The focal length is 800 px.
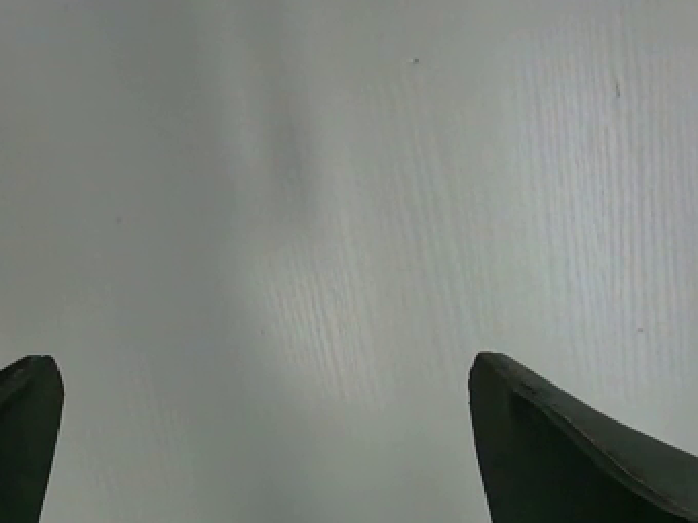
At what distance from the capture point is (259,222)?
13.11 inches

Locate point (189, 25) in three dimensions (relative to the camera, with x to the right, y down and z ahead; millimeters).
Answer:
(-63, -93, 314)

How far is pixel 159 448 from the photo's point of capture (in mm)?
345

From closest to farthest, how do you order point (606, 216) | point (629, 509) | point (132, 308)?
point (629, 509)
point (132, 308)
point (606, 216)

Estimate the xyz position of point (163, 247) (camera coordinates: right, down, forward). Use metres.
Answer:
(-0.078, -0.006, 0.329)

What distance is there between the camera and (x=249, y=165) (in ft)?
1.075

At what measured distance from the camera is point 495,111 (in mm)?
340

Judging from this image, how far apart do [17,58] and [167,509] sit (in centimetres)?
20.4

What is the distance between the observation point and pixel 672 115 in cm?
35.2

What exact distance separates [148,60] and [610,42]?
18.8cm

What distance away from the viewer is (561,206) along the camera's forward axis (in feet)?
1.155

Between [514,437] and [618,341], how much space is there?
0.854 ft

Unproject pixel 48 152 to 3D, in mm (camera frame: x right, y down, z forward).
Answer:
(-122, -44, 314)

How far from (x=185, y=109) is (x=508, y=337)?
169mm

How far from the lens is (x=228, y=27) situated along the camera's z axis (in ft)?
1.037

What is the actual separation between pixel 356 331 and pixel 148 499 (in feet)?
0.392

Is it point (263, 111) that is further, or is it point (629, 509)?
point (263, 111)

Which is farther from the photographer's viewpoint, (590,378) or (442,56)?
(590,378)

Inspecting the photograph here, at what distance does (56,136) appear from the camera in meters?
0.313

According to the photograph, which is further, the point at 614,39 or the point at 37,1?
the point at 614,39

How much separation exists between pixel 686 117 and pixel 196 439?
0.250m

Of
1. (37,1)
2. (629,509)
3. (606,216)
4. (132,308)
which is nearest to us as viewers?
(629,509)

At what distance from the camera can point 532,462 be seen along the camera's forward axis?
4.63 inches
